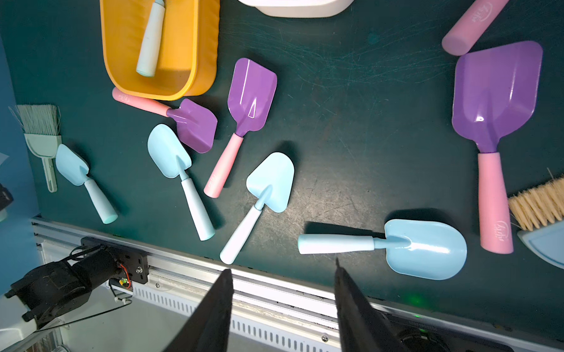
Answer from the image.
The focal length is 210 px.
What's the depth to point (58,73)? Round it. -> 42 cm.
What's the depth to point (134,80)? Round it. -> 31 cm.
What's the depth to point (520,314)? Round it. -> 27 cm.
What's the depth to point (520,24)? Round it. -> 21 cm.
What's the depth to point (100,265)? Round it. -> 44 cm.
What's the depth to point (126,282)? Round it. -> 49 cm.
